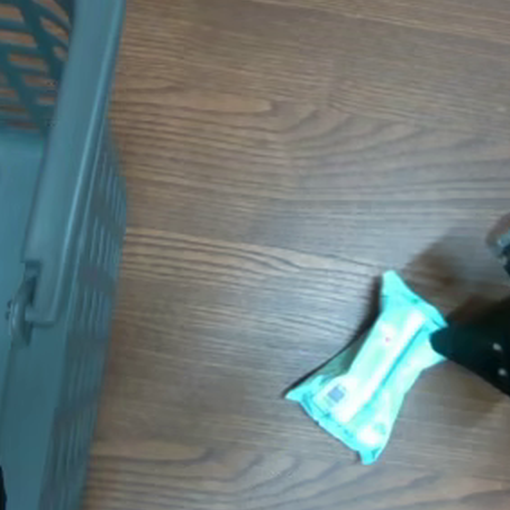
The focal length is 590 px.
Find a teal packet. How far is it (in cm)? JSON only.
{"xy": [348, 395], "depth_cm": 44.4}
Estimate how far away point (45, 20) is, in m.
0.313
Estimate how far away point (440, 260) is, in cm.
48.8
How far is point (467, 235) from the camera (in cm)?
49.3
